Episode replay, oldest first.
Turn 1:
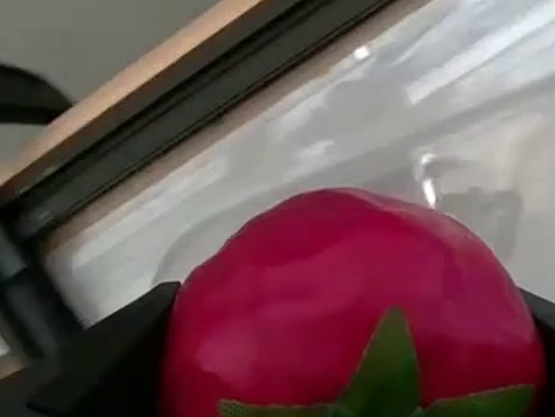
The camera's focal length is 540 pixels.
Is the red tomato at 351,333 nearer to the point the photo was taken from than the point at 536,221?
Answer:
Yep
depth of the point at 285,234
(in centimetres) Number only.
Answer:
7.9
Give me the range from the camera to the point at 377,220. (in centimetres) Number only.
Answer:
7.7
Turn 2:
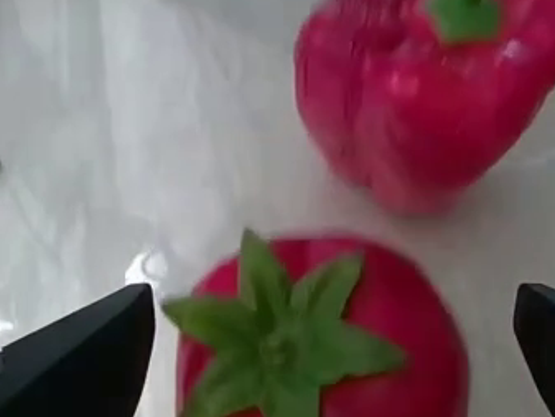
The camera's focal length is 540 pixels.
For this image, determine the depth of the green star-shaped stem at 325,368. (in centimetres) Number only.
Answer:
9.5
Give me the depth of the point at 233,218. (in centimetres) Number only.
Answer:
18.5
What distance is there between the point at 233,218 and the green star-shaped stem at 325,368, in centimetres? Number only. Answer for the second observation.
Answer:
9.6
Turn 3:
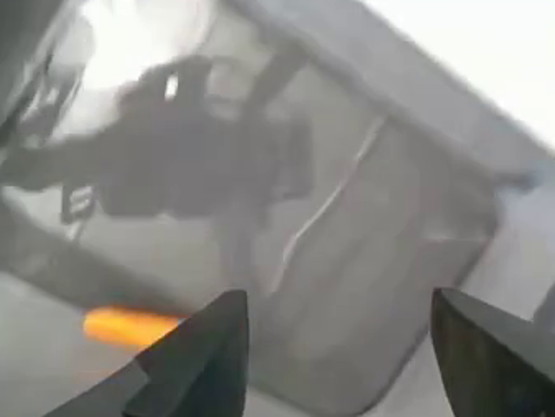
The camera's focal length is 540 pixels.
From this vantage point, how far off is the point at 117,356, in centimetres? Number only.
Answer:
20.0
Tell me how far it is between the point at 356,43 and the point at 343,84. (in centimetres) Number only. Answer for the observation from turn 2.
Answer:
1.1
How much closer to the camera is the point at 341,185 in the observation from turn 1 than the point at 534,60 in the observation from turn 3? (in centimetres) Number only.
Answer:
3.2
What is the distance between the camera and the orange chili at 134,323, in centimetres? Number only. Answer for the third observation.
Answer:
18.0
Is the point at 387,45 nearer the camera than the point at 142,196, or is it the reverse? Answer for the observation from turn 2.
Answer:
point at 387,45
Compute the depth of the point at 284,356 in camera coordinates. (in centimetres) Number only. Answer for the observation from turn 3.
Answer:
21.2
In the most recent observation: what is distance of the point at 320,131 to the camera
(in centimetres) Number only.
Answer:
19.6
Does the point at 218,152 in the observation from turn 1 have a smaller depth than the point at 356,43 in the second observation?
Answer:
Nope
